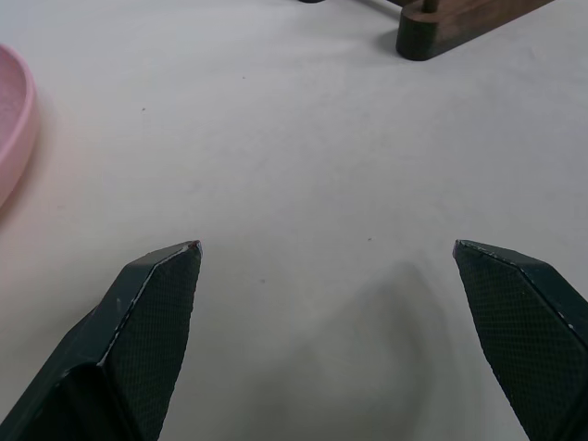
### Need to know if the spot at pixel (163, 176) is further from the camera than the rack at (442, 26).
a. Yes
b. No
b

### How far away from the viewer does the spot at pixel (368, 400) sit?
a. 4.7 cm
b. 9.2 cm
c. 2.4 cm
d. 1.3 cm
b

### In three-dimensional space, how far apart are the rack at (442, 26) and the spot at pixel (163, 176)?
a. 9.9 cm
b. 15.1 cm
b

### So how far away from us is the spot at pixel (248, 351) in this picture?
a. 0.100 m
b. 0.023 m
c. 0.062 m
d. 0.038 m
a

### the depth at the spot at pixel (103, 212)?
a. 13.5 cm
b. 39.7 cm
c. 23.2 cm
a

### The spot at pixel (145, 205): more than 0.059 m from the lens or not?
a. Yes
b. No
a

